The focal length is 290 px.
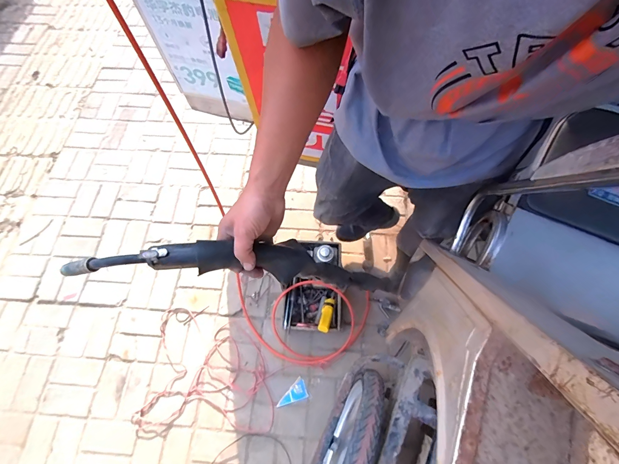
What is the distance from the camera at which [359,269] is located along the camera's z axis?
4.079 ft

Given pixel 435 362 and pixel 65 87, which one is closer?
pixel 435 362

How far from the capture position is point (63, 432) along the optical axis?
1.013 m

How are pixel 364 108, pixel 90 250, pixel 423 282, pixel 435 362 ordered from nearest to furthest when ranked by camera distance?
1. pixel 435 362
2. pixel 364 108
3. pixel 423 282
4. pixel 90 250

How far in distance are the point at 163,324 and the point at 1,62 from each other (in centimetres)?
173.6

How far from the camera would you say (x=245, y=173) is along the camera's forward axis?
143.0 centimetres

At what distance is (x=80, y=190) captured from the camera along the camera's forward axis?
1.366 m

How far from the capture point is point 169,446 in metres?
1.001

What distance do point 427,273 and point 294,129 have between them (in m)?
0.608

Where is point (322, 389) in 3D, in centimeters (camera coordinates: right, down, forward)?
(5.0, 58.7, 108.2)

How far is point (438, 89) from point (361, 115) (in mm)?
267

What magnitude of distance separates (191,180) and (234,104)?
51.1 cm

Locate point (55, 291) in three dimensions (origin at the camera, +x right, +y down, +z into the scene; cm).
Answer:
(-103.8, 24.5, 118.9)

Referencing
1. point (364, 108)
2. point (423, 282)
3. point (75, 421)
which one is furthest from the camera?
point (75, 421)

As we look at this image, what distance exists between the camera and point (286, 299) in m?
1.121

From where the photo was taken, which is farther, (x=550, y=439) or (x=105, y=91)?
(x=105, y=91)

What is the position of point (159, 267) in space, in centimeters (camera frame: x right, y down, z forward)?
(-18.7, 4.4, 36.2)

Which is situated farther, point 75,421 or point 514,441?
point 75,421

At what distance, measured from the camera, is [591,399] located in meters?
0.164

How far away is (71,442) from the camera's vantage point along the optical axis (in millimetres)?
1002

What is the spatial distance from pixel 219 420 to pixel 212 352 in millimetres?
228

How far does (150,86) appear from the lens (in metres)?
1.586

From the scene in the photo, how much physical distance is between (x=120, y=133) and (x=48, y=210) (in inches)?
19.41
